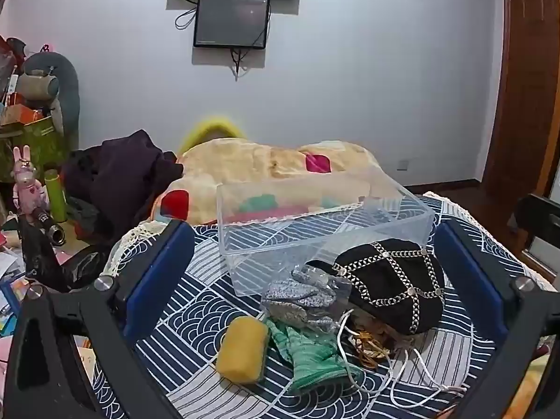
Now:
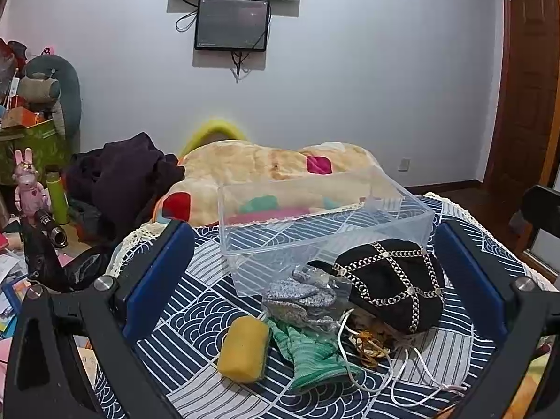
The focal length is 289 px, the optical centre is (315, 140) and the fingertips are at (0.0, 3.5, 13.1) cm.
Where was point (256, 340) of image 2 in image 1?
[254, 340]
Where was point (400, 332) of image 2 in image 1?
[399, 333]
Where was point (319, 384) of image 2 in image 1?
[319, 385]
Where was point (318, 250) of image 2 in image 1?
[317, 249]
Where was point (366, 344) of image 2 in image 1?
[366, 344]
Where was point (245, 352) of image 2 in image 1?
[244, 353]
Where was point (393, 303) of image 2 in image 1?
[393, 304]
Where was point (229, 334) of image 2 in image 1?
[228, 334]
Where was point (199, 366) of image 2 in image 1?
[198, 366]
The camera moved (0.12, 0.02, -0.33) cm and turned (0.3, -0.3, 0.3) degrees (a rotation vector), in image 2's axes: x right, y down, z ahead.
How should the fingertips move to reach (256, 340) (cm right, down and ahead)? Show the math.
Same point in image 1: (254, 340)
Lens distortion: too large to triangulate
Estimated depth ~ 20.3 cm
Right of the camera ~ -5.1 cm
Down from the camera ~ 17.4 cm
Offset = (right, down, depth) - fingertips = (-5.1, 17.4, 20.3) - (0.0, 3.5, 13.1) = (-5.1, 13.9, 7.2) cm
Between the fingers? no
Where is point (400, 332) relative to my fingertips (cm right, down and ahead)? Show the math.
Same point in image 1: (399, 333)
Lens distortion: too large to triangulate
Estimated depth ~ 21.9 cm
Right of the camera ~ 8.0 cm
Down from the camera ~ 18.0 cm
Offset = (right, down, depth) - fingertips = (8.0, 18.0, 21.9) - (0.0, 3.5, 13.1) = (8.0, 14.5, 8.8) cm
Between the fingers? no
